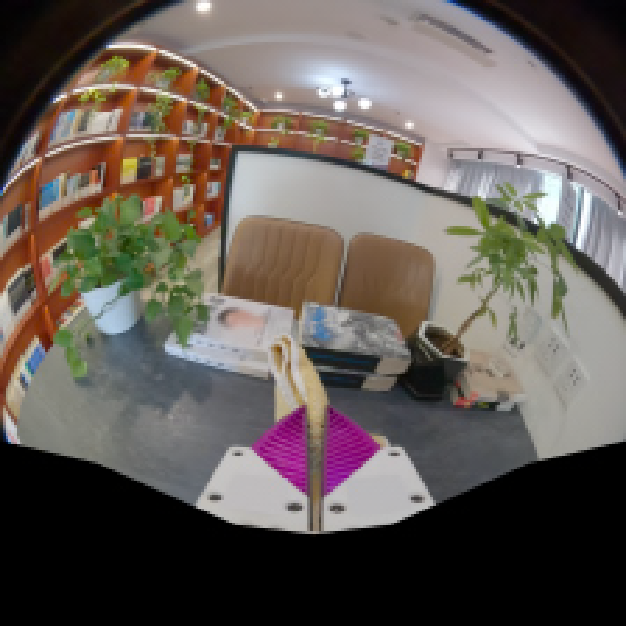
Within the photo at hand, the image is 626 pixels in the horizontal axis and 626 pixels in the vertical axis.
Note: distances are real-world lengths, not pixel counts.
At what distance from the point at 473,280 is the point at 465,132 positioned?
10.826ft

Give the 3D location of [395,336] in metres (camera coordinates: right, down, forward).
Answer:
(0.162, 0.049, 0.466)

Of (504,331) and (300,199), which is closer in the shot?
(504,331)

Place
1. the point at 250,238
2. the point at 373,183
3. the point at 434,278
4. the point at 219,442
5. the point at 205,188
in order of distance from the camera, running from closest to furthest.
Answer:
the point at 219,442, the point at 250,238, the point at 434,278, the point at 373,183, the point at 205,188

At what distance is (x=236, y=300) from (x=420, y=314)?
0.82 meters

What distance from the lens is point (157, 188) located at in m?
1.87

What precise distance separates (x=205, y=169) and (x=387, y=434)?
3269mm

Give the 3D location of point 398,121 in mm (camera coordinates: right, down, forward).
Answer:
(1384, -3117, 2875)

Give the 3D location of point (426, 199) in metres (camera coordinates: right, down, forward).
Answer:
(0.647, -0.647, 1.193)

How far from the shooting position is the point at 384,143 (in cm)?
113.4

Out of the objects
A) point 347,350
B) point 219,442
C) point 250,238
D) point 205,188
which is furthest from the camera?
point 205,188

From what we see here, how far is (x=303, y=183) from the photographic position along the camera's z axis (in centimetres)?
122.0

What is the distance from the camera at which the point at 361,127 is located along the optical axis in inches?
135.03

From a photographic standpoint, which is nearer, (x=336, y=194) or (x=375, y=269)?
(x=375, y=269)

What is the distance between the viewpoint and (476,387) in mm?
426

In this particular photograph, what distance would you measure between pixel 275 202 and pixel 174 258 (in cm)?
103.6

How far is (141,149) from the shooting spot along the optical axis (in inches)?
52.35

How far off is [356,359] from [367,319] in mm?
114

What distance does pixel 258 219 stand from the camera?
837 mm

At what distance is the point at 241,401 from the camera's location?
372 millimetres

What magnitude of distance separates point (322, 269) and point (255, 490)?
0.84 meters

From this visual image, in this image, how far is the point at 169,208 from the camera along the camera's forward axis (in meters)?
2.00

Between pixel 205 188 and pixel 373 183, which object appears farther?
pixel 205 188
